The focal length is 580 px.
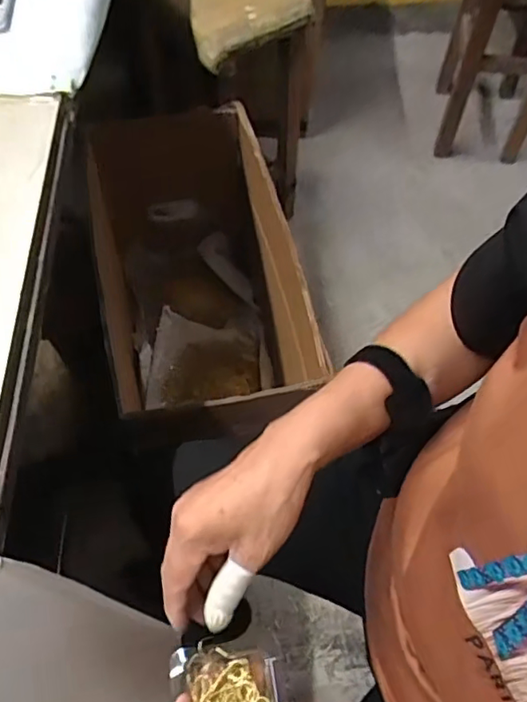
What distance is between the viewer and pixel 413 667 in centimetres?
39.7

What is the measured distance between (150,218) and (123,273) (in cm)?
14.1

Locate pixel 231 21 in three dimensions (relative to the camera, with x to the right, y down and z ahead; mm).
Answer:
(-61, -566, 1098)

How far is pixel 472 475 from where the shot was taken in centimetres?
30.9

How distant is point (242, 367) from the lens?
4.037 ft

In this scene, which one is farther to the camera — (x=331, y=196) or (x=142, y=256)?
(x=331, y=196)

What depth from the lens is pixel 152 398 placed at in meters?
1.162

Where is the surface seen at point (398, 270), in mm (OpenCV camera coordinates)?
(328, -190, 1497)

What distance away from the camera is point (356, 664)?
0.946 metres

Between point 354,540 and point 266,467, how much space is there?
0.321 m

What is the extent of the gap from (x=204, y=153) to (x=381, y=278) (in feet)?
1.738

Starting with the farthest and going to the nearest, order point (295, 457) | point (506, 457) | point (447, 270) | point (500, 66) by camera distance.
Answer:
point (500, 66), point (447, 270), point (295, 457), point (506, 457)

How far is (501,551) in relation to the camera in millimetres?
283

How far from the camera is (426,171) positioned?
1.763 metres

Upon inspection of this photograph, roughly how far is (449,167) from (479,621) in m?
1.636

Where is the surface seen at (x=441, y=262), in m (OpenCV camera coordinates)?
(0.437, -0.211, 1.526)

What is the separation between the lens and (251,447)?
0.381 m

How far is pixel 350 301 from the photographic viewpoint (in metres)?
1.427

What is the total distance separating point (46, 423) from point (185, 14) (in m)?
0.897

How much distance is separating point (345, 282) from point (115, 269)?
542mm

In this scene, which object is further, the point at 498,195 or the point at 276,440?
the point at 498,195

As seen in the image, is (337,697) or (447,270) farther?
(447,270)

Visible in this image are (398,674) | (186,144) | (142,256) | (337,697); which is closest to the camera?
(398,674)
